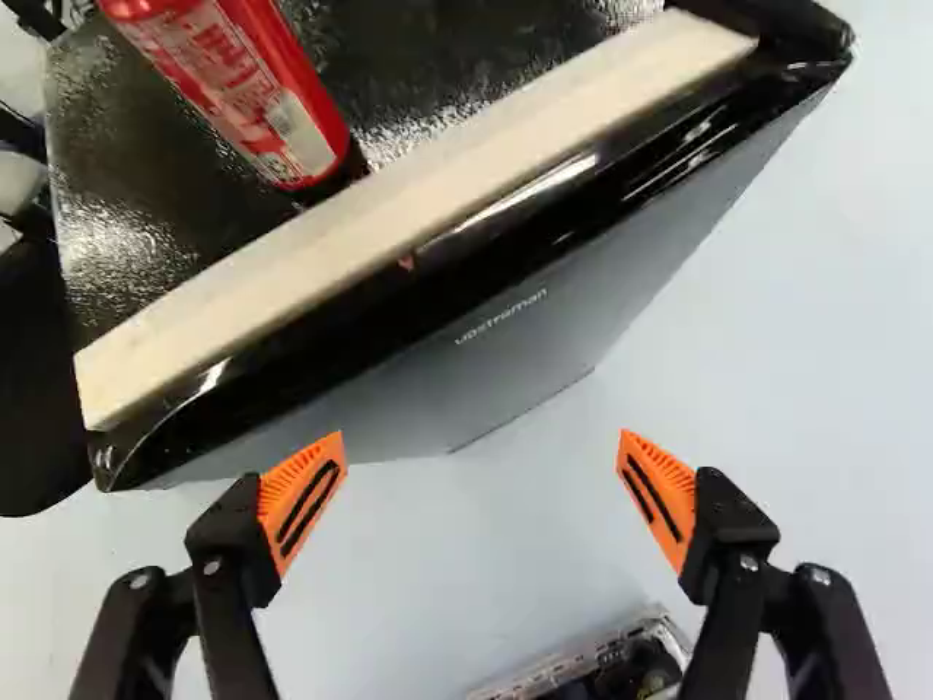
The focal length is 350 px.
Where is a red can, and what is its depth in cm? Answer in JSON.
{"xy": [231, 54], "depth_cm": 13.7}
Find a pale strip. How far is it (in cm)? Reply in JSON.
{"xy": [264, 285], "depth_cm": 18.9}
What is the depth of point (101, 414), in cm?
18.4
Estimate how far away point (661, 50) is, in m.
0.190
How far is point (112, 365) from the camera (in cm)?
19.1
